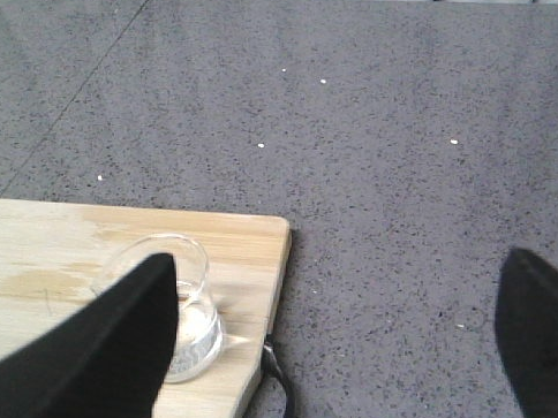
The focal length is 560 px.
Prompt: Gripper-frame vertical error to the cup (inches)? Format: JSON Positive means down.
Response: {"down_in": 4.6}

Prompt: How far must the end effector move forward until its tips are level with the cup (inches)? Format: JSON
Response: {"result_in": 5.3}

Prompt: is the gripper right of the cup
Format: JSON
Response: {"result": true}

